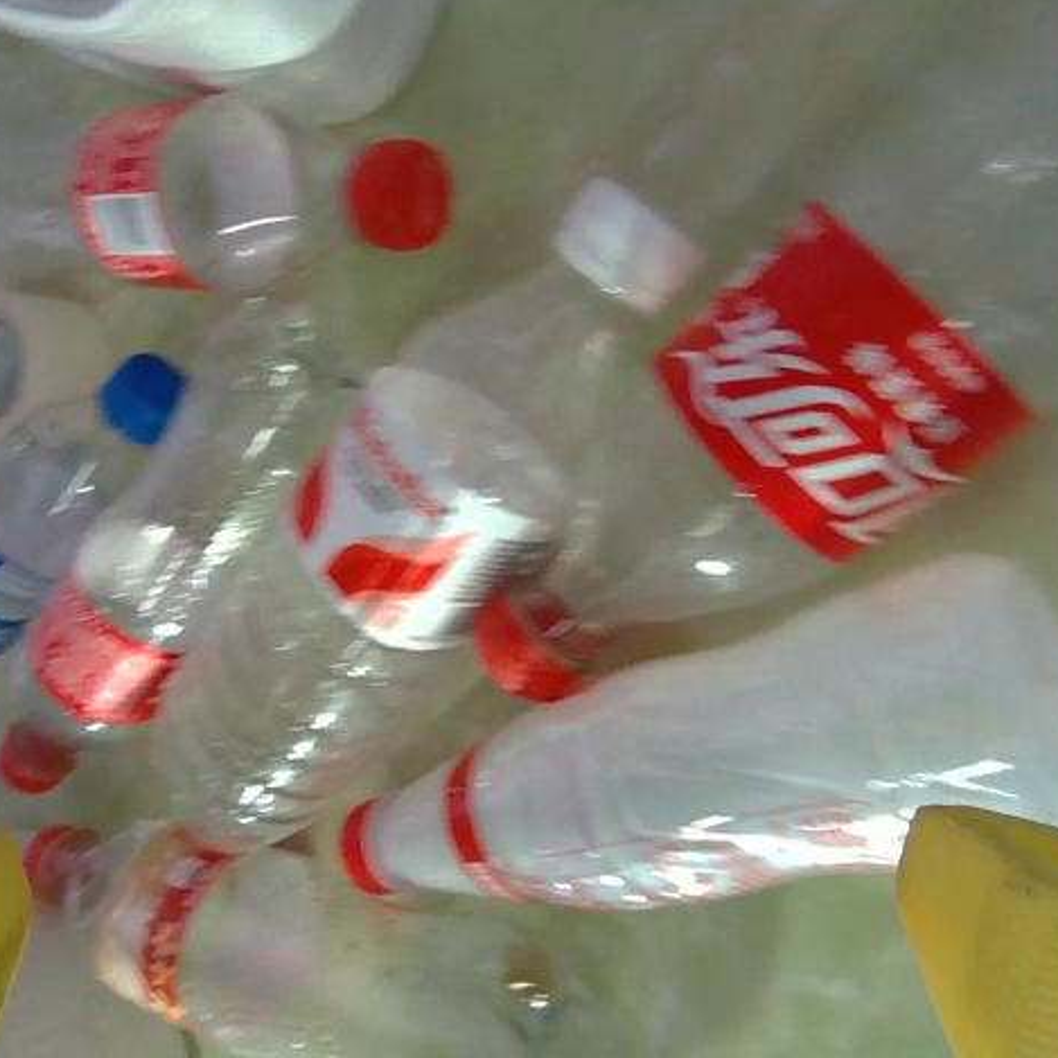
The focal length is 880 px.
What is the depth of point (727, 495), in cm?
17.4
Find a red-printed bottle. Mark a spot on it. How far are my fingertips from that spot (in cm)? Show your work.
Where the fingertips would meet: at (460, 862), depth ≈ 9.3 cm
Red-printed bottle: at (840, 359), depth ≈ 15.8 cm
Forward = object depth - fingertip depth = 15.8 - 9.3 = 6.5 cm
Right of the fingertips ≈ 7.0 cm
Down from the fingertips ≈ -6.5 cm
Total distance = √(forward² + right² + down²) = √(6.5² + 7.0² + (-6.5)²) = 11.6 cm
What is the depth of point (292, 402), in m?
0.274
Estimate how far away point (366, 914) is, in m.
0.308
